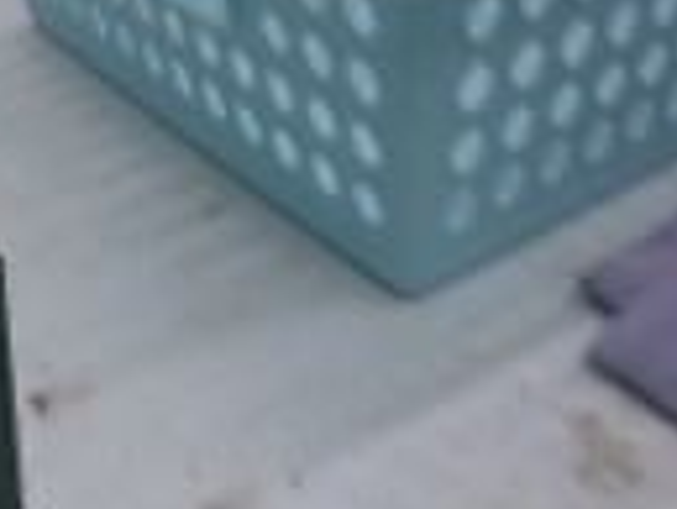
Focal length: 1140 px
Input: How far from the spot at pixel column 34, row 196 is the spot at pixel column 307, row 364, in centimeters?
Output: Roughly 9.8 cm.
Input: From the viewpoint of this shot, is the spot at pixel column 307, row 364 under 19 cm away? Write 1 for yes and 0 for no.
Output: 0
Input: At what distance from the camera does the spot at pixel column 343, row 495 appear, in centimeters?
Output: Looks like 22.1 cm.
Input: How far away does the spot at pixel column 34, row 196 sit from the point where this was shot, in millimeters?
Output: The spot at pixel column 34, row 196 sits about 301 mm away.
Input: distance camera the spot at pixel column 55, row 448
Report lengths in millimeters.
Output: It's roughly 230 mm from the lens.
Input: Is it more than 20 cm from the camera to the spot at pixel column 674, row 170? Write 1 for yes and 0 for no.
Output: 1
